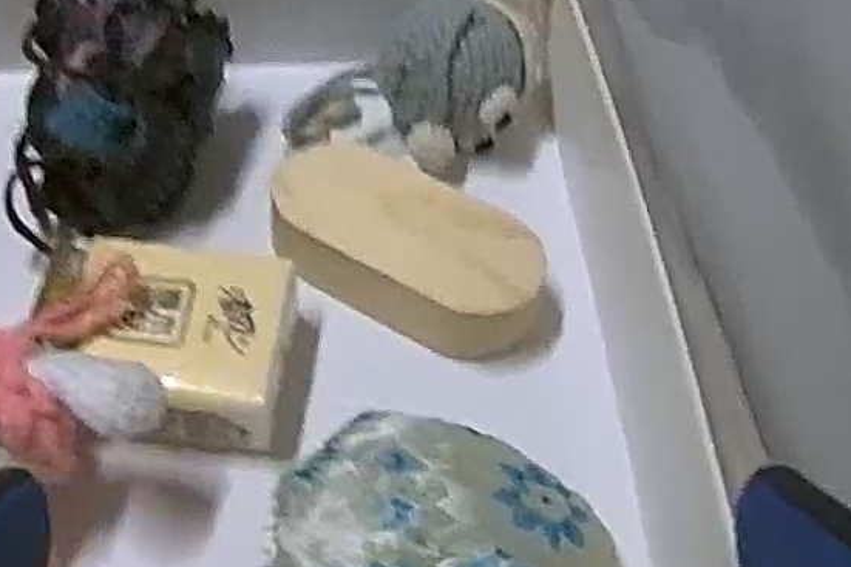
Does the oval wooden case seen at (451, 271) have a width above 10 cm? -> No
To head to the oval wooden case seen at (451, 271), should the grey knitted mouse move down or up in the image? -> Down
